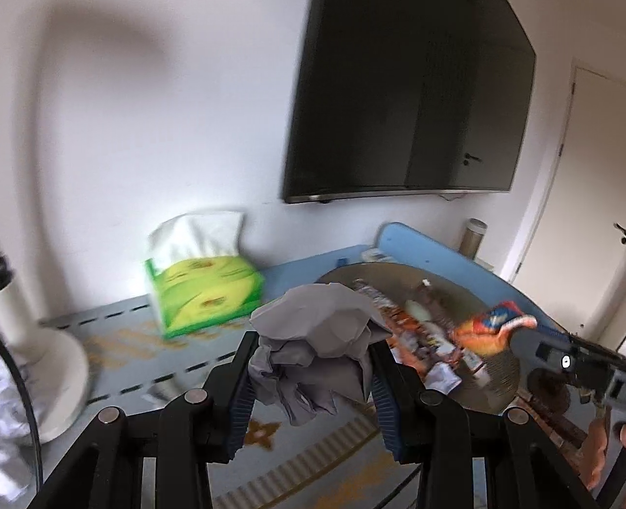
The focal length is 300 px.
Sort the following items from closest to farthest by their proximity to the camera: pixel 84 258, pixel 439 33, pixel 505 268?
pixel 84 258, pixel 439 33, pixel 505 268

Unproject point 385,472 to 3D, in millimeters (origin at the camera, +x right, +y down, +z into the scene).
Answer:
(68, 201, 218)

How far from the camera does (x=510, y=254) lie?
1.990 m

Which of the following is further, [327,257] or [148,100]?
[327,257]

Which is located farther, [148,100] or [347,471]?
[148,100]

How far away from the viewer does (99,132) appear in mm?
240

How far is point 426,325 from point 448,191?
0.341 meters

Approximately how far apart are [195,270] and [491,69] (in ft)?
2.281

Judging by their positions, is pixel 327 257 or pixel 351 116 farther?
pixel 327 257

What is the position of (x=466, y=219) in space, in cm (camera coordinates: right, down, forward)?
(55.6, -13.0, 98.4)

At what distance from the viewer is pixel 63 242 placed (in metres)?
0.260

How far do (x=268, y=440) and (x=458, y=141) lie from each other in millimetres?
575

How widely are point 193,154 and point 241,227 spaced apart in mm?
132

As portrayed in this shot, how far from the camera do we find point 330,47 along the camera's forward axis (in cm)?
26.5

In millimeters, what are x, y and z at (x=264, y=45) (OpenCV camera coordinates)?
(-60, -259, 304)

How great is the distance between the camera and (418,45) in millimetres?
330

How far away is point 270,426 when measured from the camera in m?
0.250

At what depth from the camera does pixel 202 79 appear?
28.5 cm

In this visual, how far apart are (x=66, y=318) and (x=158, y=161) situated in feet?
0.785

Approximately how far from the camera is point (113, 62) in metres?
0.211

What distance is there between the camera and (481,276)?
45.3cm

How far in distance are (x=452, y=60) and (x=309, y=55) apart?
0.297 meters

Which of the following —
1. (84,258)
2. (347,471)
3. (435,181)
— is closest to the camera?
(347,471)
